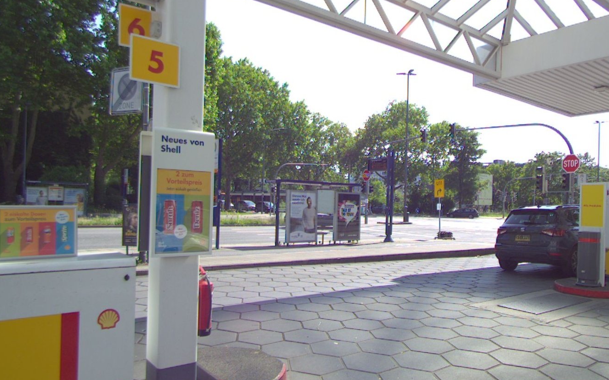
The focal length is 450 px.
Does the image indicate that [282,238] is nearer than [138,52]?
No

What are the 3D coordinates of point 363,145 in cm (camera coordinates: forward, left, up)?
(7648, -995, 716)

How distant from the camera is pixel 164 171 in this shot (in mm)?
3207

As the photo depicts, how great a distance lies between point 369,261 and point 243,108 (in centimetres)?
4511

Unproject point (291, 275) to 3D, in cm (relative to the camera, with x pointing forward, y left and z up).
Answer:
(851, 23, -155)

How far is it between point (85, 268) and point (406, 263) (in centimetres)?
710

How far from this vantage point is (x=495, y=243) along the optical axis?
33.8 ft

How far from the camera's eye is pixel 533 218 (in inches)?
384

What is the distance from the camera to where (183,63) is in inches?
131

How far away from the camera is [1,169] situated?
124ft

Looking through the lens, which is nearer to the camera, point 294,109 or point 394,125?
point 294,109

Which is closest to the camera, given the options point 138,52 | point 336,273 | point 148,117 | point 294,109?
point 138,52

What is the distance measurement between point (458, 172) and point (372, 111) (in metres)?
17.4

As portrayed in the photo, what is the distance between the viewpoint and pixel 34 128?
41944mm

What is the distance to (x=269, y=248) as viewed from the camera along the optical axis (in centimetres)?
1407

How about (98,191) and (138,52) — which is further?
(98,191)

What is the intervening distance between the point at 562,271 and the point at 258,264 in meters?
6.61

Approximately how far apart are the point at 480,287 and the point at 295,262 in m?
4.24

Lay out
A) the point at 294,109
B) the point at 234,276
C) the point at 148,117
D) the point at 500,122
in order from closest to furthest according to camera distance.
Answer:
the point at 148,117 < the point at 234,276 < the point at 500,122 < the point at 294,109

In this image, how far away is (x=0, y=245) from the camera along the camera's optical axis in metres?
2.79

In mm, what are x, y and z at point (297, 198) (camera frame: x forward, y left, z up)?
(16689, 250, -314)

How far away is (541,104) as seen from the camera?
15.9 m

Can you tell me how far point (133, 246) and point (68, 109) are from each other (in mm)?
46144
